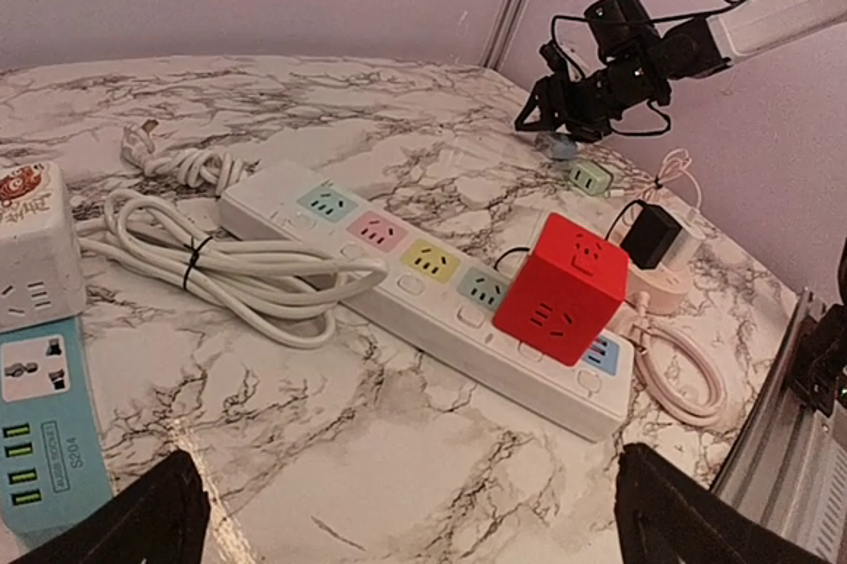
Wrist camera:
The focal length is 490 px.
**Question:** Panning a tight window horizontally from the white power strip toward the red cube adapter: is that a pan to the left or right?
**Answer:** right

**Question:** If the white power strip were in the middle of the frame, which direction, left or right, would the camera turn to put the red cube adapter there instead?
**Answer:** right

